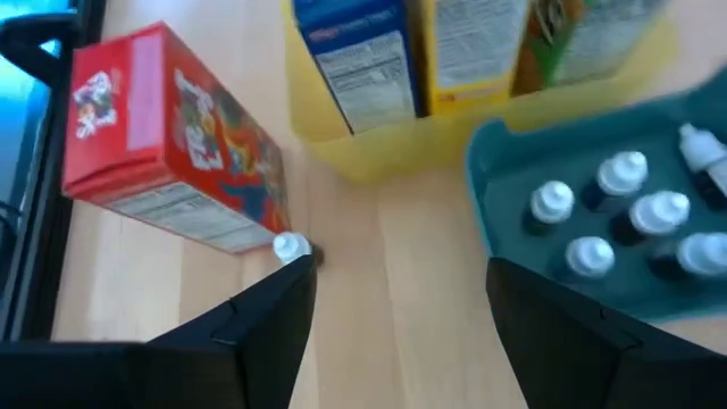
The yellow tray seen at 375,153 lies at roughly 20.7 cm from the camera.
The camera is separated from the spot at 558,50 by 17.2 cm.
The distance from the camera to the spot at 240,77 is 29.6 cm.
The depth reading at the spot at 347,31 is 14.2 cm.
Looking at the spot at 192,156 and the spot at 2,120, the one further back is the spot at 2,120.
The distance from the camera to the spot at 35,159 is 28.7 cm.
